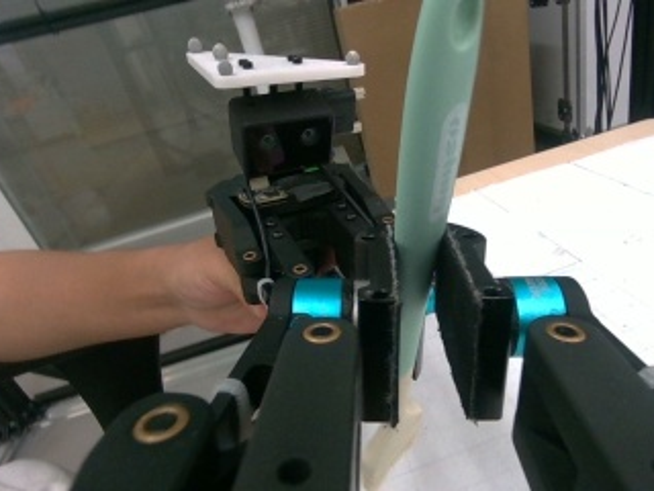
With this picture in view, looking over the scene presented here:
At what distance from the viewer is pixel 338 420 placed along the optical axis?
50 mm

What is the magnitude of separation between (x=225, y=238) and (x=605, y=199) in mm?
411

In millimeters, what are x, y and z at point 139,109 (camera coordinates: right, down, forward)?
(-973, -715, 2429)

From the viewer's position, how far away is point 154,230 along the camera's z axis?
2677 mm

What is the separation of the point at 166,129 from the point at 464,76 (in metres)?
2.64

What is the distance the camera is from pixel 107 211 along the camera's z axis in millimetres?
2600

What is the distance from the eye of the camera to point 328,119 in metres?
0.20

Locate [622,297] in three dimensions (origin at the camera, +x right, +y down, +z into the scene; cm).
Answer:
(21.8, 3.9, 30.6)

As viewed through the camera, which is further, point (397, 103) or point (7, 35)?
point (397, 103)

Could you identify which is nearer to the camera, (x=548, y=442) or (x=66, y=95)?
(x=548, y=442)

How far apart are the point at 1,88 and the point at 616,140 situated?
2.65m

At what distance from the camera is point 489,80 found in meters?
1.81

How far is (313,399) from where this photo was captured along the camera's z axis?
53 millimetres

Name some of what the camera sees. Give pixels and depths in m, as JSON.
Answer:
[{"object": "slender mint-green utensil handle", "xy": [432, 174], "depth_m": 0.086}]

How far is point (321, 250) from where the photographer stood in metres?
0.21

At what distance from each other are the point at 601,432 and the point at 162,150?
2.71 metres

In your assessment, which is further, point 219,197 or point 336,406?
point 219,197

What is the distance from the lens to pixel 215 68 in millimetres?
188
